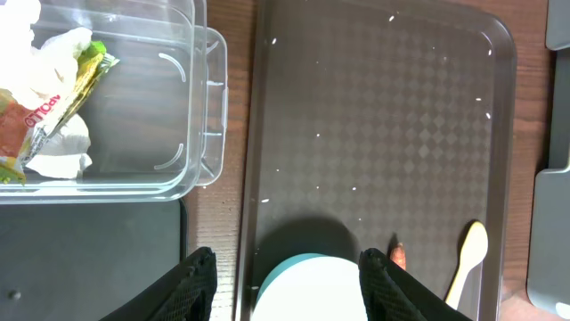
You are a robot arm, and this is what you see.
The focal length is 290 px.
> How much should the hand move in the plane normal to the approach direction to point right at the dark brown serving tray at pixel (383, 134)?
The alignment correction needed for the dark brown serving tray at pixel (383, 134) in the gripper's frame is 10.3 centimeters to the right and 3.8 centimeters down.
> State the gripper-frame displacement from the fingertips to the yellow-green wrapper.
Shift 15.7 centimeters to the left, 2.5 centimeters up and 13.3 centimeters forward.
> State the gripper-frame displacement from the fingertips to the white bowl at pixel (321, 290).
Shift 3.0 centimeters to the right, 13.6 centimeters down and 10.3 centimeters forward.
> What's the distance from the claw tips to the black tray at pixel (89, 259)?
It's 22.8 centimeters.
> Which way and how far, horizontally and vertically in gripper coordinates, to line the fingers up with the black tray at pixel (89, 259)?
To line the gripper up with the black tray at pixel (89, 259) in its own frame, it should move 16.7 centimeters to the left and 10.9 centimeters down.
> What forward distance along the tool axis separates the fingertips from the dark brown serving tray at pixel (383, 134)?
Close to 21.8 centimeters.
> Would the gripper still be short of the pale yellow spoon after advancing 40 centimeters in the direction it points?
No.
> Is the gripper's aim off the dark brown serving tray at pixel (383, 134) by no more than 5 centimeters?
No.
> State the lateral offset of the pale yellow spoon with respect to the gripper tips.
My estimate is 20.8 centimeters to the right.
